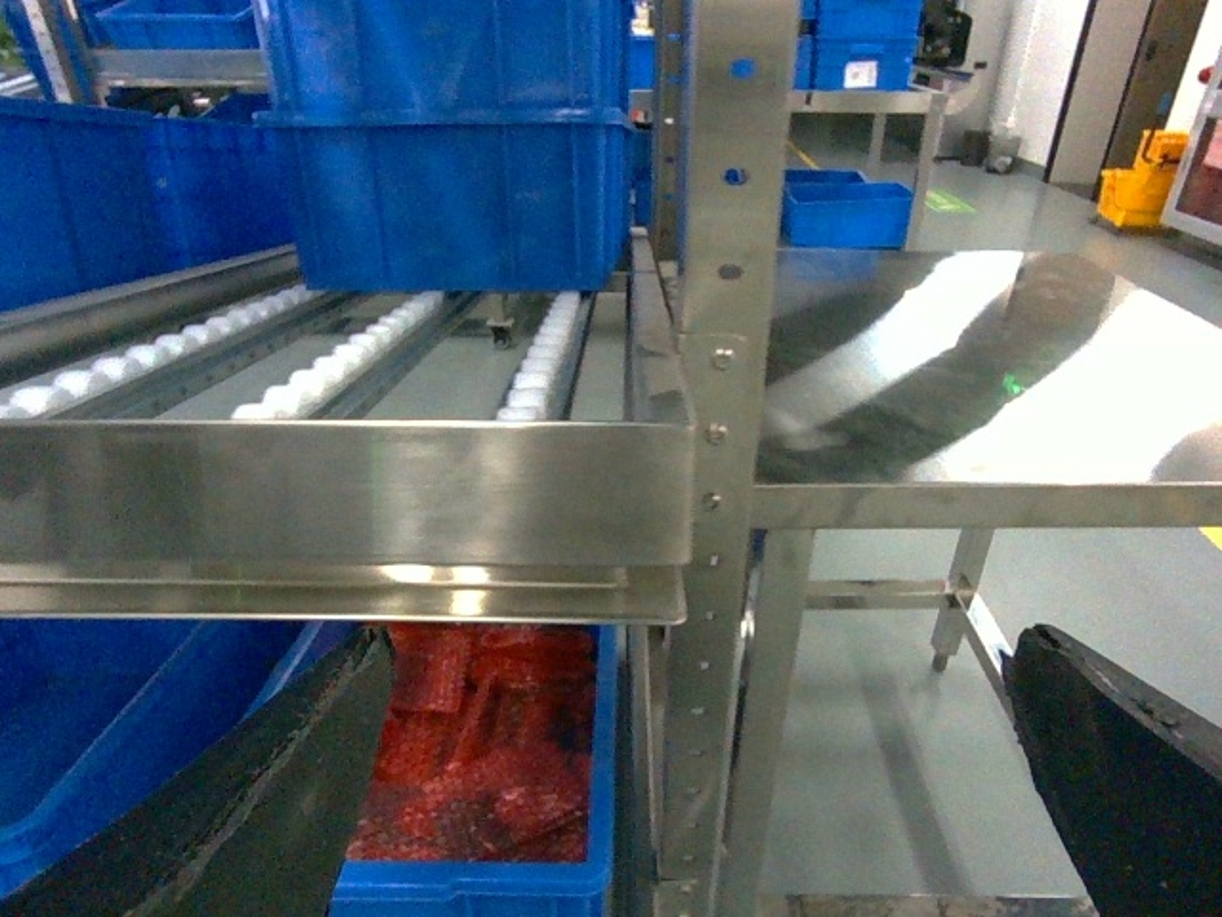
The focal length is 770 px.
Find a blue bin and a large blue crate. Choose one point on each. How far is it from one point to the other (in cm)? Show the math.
Blue bin: pixel (176, 677), depth ≈ 81.2 cm
Large blue crate: pixel (401, 205), depth ≈ 74.9 cm
Offset across the image ≈ 54.3 cm
Depth offset = 81.2 − 74.9 = 6.3 cm
Total distance = √(offset across the image² + depth offset²) = √(54.3² + 6.3²) = 54.7 cm
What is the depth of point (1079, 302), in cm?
86.9
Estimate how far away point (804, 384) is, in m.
0.675
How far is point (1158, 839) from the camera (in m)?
0.075
